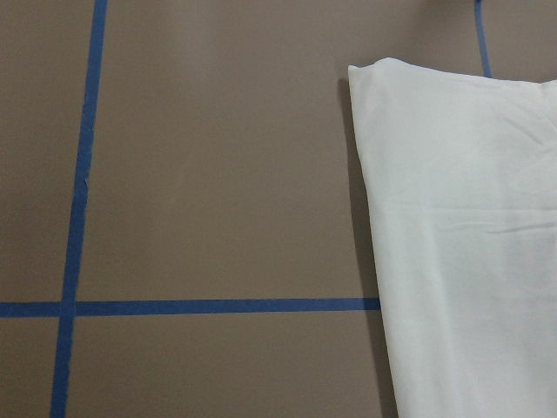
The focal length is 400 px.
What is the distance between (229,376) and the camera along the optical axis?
29.2 centimetres

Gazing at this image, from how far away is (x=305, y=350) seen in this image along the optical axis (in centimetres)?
31.2

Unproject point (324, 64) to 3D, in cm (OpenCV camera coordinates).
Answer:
(4.3, -13.9, 38.6)

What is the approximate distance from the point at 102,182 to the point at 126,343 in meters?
0.118

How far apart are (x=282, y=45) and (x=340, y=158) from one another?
11.9cm

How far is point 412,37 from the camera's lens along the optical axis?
0.426 meters

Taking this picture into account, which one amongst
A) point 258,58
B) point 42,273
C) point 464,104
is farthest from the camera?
point 464,104

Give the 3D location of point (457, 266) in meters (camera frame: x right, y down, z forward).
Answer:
(0.162, 0.050, 0.369)

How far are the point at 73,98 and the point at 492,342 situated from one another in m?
0.404

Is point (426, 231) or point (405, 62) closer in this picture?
point (426, 231)

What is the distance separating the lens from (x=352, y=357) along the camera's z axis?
320 mm

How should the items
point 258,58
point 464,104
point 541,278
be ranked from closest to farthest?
1. point 258,58
2. point 541,278
3. point 464,104

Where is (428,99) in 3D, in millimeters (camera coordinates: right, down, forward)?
(151, -113, 410)

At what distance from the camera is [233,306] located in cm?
30.5

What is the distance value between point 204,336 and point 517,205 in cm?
33.0

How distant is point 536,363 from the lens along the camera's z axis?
0.363m

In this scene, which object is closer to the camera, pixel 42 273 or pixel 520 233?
pixel 42 273

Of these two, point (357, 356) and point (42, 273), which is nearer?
point (42, 273)

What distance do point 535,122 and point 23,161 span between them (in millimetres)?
495

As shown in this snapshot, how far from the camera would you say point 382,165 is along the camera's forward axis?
14.75 inches

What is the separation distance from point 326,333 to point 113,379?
0.516ft

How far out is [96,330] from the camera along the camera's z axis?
0.906 ft

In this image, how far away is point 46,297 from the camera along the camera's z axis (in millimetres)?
273
